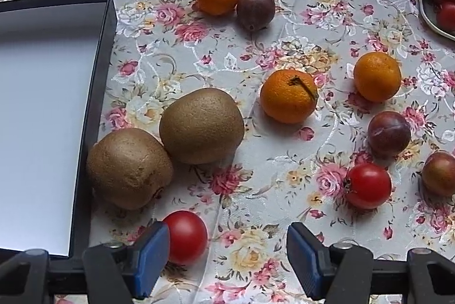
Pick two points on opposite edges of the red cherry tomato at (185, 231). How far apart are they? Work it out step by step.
Actual size: about 3.3 cm
Edge pixels: (182, 210), (190, 263)
Apparent size = sqrt((190 - 182)^2 + (263 - 210)^2) = 54 px
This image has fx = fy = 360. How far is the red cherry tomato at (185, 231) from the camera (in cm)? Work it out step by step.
Distance from the camera = focal length * actual size / apparent size = 360 * 3.3 / 54 = 22.0 cm
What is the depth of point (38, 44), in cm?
28.1
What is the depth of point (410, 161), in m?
0.270
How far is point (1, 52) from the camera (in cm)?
27.5
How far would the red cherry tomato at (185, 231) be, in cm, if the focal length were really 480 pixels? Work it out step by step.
Distance from the camera = focal length * actual size / apparent size = 480 * 3.3 / 54 = 29.3 cm
